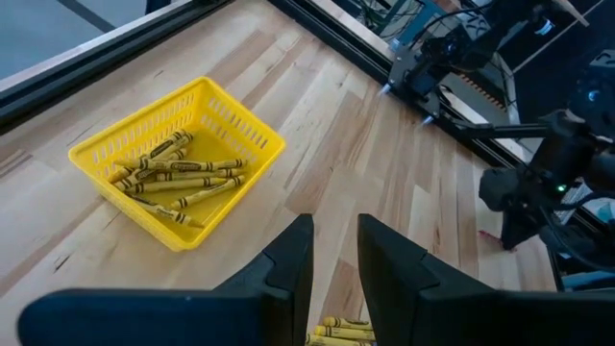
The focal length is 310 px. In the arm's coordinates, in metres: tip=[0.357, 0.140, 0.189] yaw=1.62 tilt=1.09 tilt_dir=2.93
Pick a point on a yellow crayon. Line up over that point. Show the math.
Yellow crayon: pixel (186, 201)
Where the gripper would land: (213, 339)
Gap right in the image ≈ -0.049 m
Gap up in the image ≈ 0.109 m
Image right, in the arm's axes = (cos(yaw), sin(yaw)) = (cos(1.62), sin(1.62)) = (-0.049, 0.999)
Image up, in the arm's axes = (-sin(yaw), cos(yaw)) = (-0.999, -0.049)
Move = gap right × image right + gap up × image up = -0.049 × (-0.049, 0.999) + 0.109 × (-0.999, -0.049) = (-0.106, -0.054) m
Goal = tip + move = (0.357, 0.140) + (-0.106, -0.054) = (0.251, 0.086) m
Distance to move = √((-0.106)² + (-0.054)²) = 0.119 m
Lined up already (within 0.02 m)? 0.119 ≥ 0.02, so no
